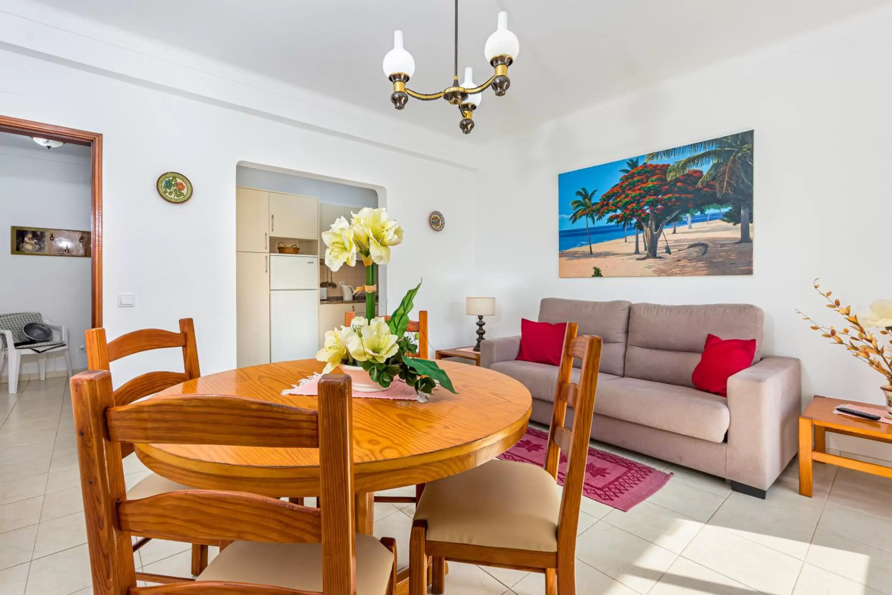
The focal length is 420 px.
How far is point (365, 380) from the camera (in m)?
1.309
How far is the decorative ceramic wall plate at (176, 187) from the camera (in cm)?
296.3
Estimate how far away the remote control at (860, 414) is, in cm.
214.6
